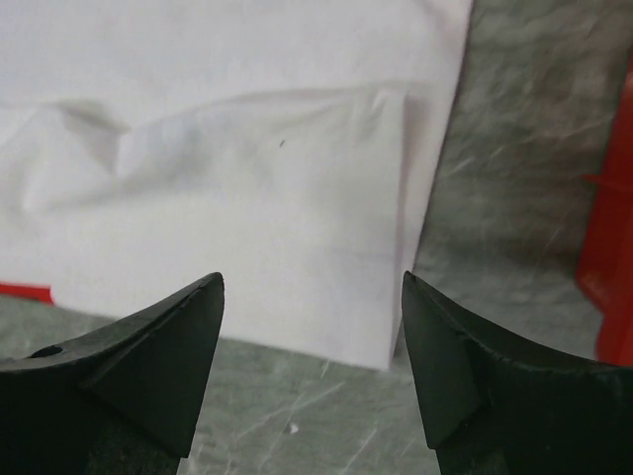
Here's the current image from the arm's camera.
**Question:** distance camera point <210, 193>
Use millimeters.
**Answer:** Approximately 226 mm.

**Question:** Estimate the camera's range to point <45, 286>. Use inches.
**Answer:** Point <45, 286> sits about 10.5 in away.

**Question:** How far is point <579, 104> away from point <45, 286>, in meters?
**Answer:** Best guess: 0.340 m.

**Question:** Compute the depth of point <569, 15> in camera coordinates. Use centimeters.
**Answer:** Around 17.3 cm.

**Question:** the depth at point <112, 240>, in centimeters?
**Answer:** Around 24.6 cm.

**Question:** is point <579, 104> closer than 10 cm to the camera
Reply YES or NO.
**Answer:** NO.

